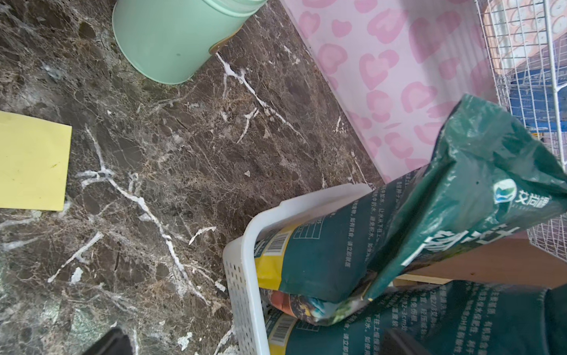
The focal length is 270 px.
- Does the photo show a mint-green cup? Yes or no?
- yes
- Point to the yellow sticky note.
- x=3, y=156
- Tell me the distance from the viewpoint to the surface at x=387, y=316. Measure in centimeters.
- around 22.6 cm
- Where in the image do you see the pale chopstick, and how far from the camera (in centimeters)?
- This photo doesn't show any pale chopstick.
